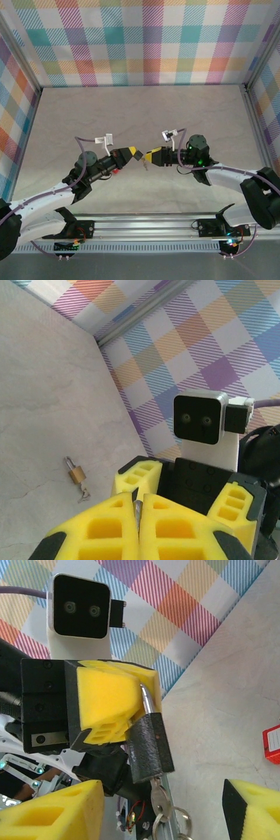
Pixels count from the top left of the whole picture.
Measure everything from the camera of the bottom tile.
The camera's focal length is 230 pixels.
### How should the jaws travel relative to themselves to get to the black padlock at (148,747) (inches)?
left 0.2 inches, up 0.3 inches and forward 0.7 inches

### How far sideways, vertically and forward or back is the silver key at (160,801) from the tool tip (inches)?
left 0.0 inches, down 0.7 inches and forward 0.4 inches

